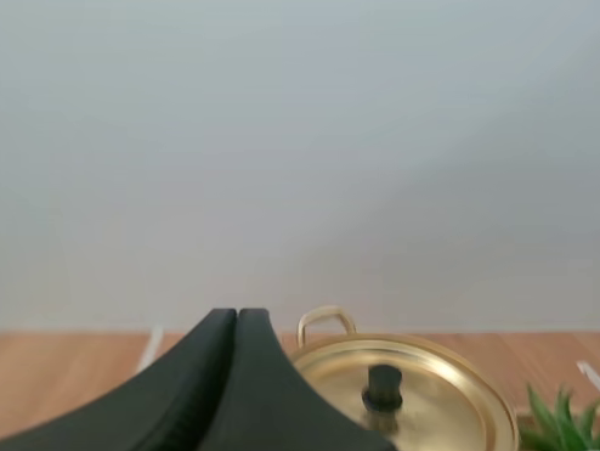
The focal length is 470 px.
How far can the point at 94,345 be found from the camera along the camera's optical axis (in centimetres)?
51.5

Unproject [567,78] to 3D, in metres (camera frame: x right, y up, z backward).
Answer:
(0.248, 0.137, -0.436)

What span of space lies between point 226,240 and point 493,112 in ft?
0.98

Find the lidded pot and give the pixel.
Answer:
(447, 426)

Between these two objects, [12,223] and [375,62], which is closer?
[375,62]

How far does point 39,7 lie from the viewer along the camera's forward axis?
40.6 cm

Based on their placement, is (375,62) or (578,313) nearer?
(375,62)

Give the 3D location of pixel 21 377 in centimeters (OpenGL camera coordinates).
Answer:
(-27.6, -15.1, -46.2)

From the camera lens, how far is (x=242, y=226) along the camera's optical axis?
0.51m

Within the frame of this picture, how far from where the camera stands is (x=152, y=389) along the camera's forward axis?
0.248ft

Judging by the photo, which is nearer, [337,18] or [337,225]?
[337,18]

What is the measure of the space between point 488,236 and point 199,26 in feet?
1.19

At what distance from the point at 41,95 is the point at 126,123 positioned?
83 millimetres

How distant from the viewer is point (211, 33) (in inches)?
16.43

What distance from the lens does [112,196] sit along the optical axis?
48.9 cm

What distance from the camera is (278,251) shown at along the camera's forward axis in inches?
20.45

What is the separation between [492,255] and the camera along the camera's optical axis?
0.52 meters

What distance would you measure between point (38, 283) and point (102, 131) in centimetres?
20.7
